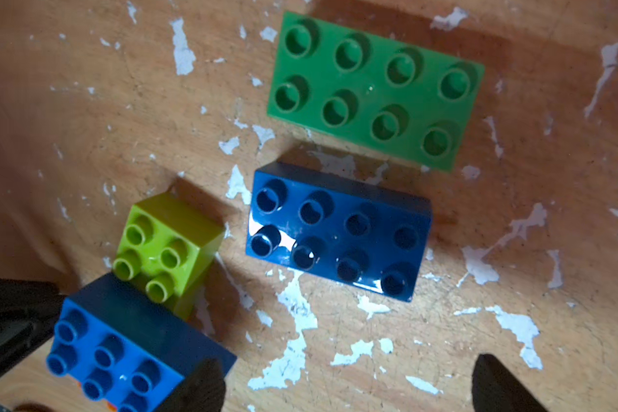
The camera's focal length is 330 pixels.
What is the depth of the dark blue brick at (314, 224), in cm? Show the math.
Real span ≈ 6.2 cm
Edges: (250, 208), (423, 252)
Apparent span = √((423 − 250)² + (252 − 208)²) = 179 px
Distance = focal length × real span ÷ apparent span = 330 × 6.2 ÷ 179 = 11.4 cm
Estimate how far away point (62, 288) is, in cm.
17.2
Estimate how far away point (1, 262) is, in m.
0.177
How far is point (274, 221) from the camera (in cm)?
11.8
